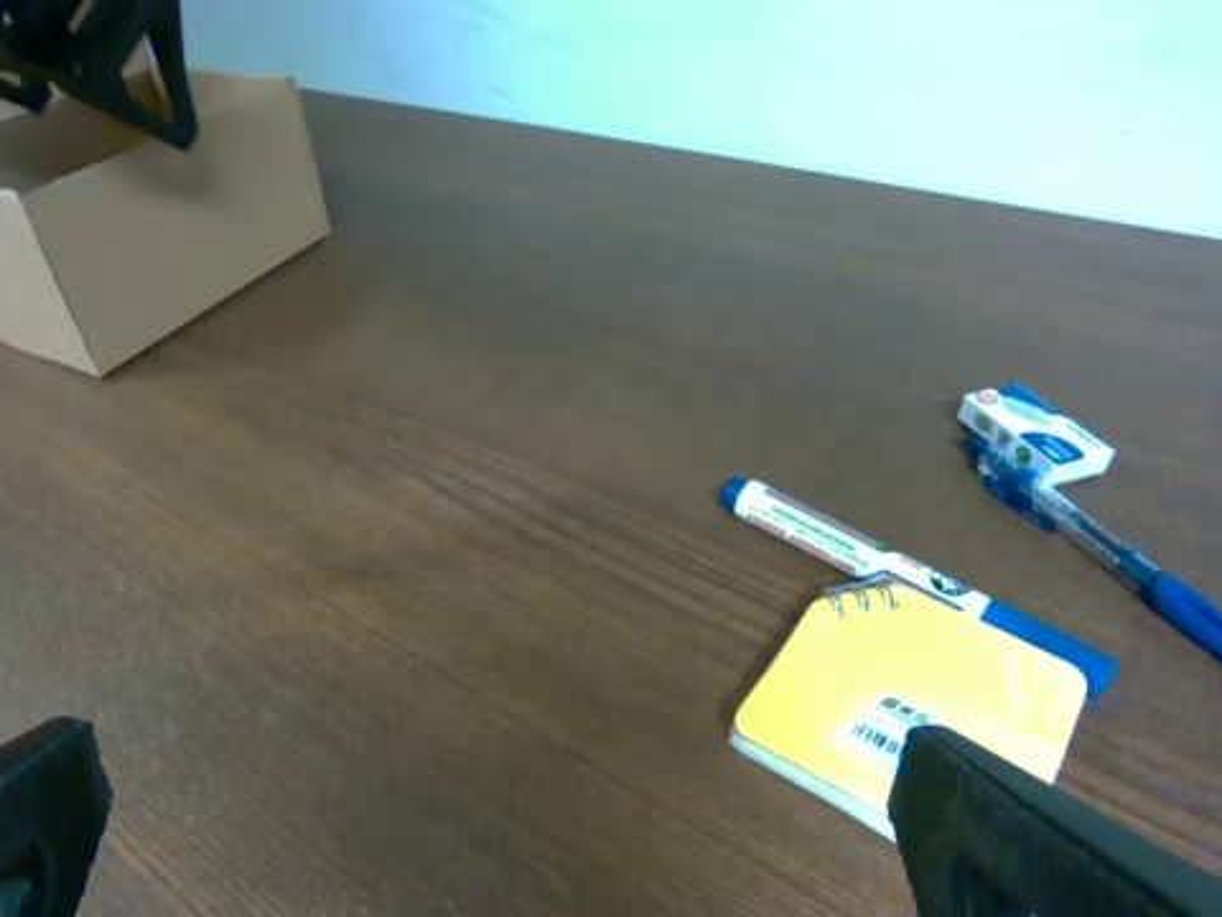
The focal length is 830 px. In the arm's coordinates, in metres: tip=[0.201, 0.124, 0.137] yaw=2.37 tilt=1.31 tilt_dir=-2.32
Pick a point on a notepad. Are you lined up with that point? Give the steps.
Notepad: pixel (892, 663)
Going straight down, the gripper lands: below the picture
Error right in the picture ≈ 0.113 m
Error up in the picture ≈ 0.108 m
Picture right, in the arm's axes = (cos(yaw), sin(yaw)) = (cos(2.37), sin(2.37)) = (-0.717, 0.697)
Picture up, in the arm's axes = (-sin(yaw), cos(yaw)) = (-0.697, -0.717)
Move = error right × picture right + error up × picture up = 0.113 × (-0.717, 0.697) + 0.108 × (-0.697, -0.717) = (-0.156, 0.001) m
Target = tip + move = (0.201, 0.124) + (-0.156, 0.001) = (0.045, 0.125) m
Distance to move = √((-0.156)² + 0.001²) = 0.156 m
Lined up (within 0.02 m)? 0.156 ≥ 0.02, so no
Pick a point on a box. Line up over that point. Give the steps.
Box: pixel (87, 230)
Going straight down, the gripper lands: below the picture
Error right in the picture ≈ -0.216 m
Error up in the picture ≈ 0.334 m
Picture right, in the arm's axes = (cos(yaw), sin(yaw)) = (cos(2.37), sin(2.37)) = (-0.717, 0.697)
Picture up, in the arm's axes = (-sin(yaw), cos(yaw)) = (-0.697, -0.717)
Move = error right × picture right + error up × picture up = -0.216 × (-0.717, 0.697) + 0.334 × (-0.697, -0.717) = (-0.078, -0.390) m
Target = tip + move = (0.201, 0.124) + (-0.078, -0.390) = (0.123, -0.266) m
Distance to move = √((-0.078)² + (-0.390)²) = 0.398 m
Lined up before the move (within 0.02 m)? 0.398 ≥ 0.02, so no
